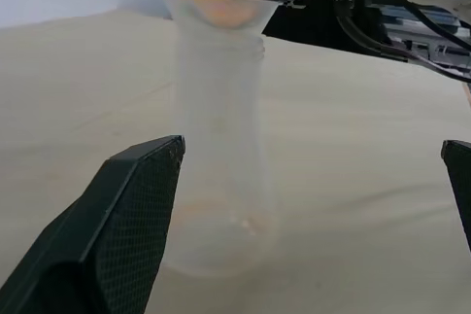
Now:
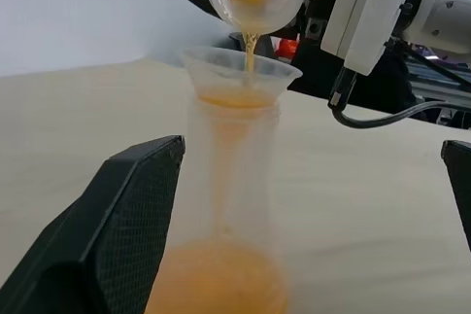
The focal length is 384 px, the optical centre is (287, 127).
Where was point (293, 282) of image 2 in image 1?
[280, 234]
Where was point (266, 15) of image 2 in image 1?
moved
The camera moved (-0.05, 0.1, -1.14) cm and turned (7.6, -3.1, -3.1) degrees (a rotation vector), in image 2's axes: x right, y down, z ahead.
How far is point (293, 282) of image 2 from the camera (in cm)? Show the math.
In image 1: (280, 234)
Lens distortion: small
With the camera's turn undone = (280, 234) rotated by (-7.6, 3.1, 3.1) degrees = (293, 291)
Disparity in y = 291 - 282 = 9 px, too small to triangulate
Depth ~ 26.0 cm
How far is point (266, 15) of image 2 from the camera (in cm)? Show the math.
In image 1: it moved, so can't triangulate
Depth ~ 19.4 cm
